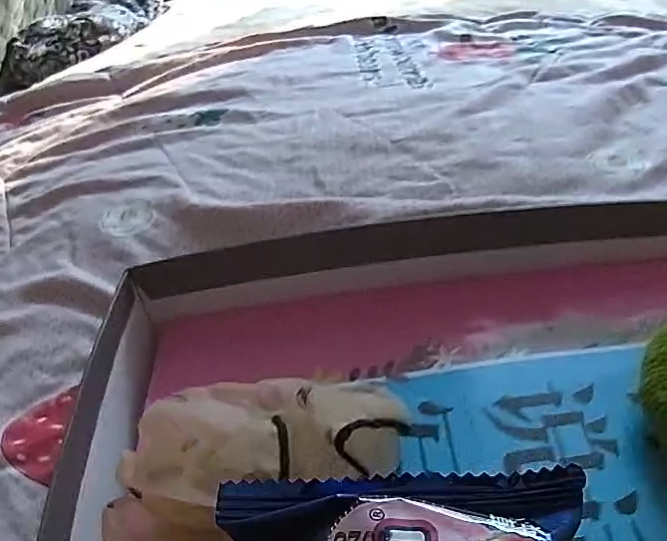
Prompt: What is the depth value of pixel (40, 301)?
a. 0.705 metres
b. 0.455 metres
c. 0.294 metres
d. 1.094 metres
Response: c

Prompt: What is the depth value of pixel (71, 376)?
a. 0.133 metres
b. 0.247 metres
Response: b

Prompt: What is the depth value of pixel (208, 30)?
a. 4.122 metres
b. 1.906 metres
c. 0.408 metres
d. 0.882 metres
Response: d

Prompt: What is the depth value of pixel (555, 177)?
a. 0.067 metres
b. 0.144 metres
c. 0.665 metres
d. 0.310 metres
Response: d

